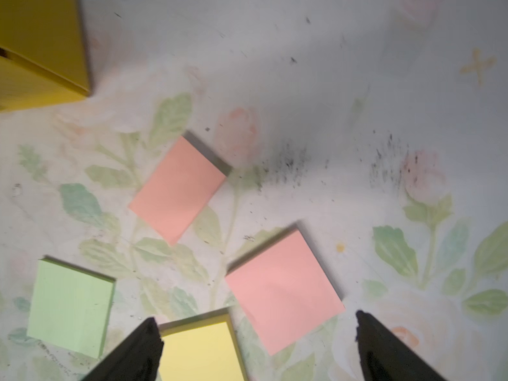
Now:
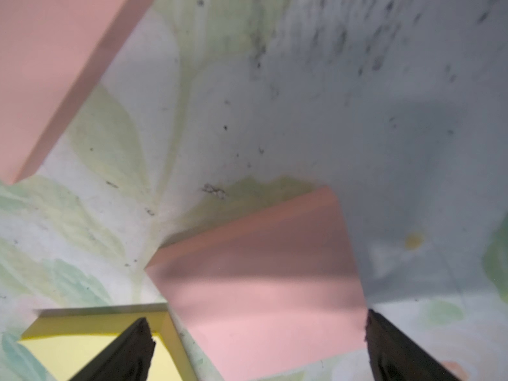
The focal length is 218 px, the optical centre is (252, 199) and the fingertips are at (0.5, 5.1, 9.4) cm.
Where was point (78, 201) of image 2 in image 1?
[191, 252]
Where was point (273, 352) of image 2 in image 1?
[288, 325]
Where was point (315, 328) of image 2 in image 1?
[306, 302]
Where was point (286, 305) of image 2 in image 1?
[288, 288]
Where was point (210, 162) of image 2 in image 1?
[246, 226]
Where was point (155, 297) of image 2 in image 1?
[222, 303]
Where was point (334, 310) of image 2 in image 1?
[316, 288]
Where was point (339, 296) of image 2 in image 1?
[316, 281]
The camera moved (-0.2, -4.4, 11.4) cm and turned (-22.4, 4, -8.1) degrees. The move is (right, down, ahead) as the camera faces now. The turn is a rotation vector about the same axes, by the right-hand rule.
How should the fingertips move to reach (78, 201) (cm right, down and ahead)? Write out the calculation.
Match in image 1: (191, 252)
Lens distortion: small
With the camera's turn undone = (191, 252) rotated by (22.4, -4, 8.1) degrees = (174, 156)
Shift in x = 174 - 78 = 96 px
Pixels from centre = 174 - 252 = -78 px
Depth = (focal length * move right - pixels from centre * move ahead) / shift = (218 * (-0.2) - (-78) * 11.4) / 96 = (-43.6 - (-889.2)) / 96 = 845.6 / 96 = 8.8 cm
Right of the camera = (x - centre x) * depth / focal length = (78 - 252) * 8.8 / 218 = -7.0 cm
Down from the camera = (y - centre y) * depth / focal length = (201 - 199) * 8.8 / 218 = 0.1 cm
Offset = (right, down, depth) - fingertips = (-7.0, 0.1, 8.8) - (0.5, 5.1, 9.4) = (-7.5, -5.0, -0.6) cm
Would the fingertips close on that exact spot? no
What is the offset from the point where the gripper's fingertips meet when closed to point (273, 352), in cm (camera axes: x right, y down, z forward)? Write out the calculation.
Match in image 1: (288, 325)
Lens distortion: small
With the camera's turn undone = (288, 325) rotated by (22.4, -4, 8.1) degrees = (259, 230)
Shift in y = 230 - 352 = -122 px
Pixels from centre = 230 - 199 = 31 px
Depth = (focal length * move down - pixels from centre * move ahead) / shift = (218 * (-4.4) - 31 * 11.4) / (-122) = (-959.2 - 353.4) / (-122) = -1312.6 / (-122) = 10.8 cm
Right of the camera ~ 1.0 cm
Down from the camera ~ 7.1 cm
Offset = (right, down, depth) - fingertips = (1.0, 7.1, 10.8) - (0.5, 5.1, 9.4) = (0.5, 2.0, 1.4) cm
Would the fingertips close on that exact spot? no
